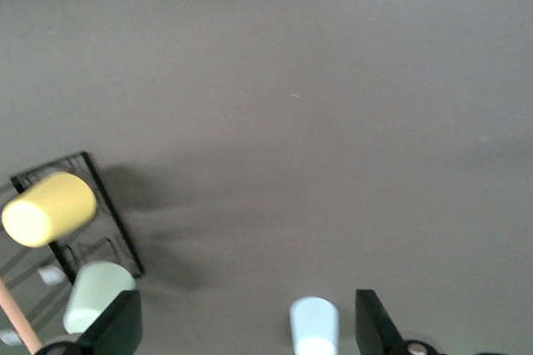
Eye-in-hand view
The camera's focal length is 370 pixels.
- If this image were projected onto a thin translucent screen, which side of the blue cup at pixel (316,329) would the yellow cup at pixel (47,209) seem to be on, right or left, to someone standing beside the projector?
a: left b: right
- a
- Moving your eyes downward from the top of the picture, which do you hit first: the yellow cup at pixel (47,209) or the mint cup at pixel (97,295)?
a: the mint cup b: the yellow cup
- b
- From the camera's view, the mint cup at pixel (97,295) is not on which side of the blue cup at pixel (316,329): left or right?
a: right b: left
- a
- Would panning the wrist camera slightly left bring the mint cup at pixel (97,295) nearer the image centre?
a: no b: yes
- b
